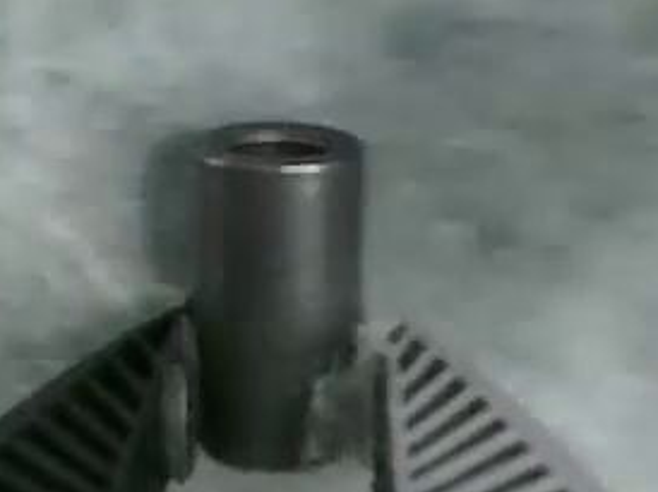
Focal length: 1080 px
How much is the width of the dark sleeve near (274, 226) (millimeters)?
Looks like 19 millimeters.

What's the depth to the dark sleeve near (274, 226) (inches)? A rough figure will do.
The camera is 4 inches from the dark sleeve near (274, 226).

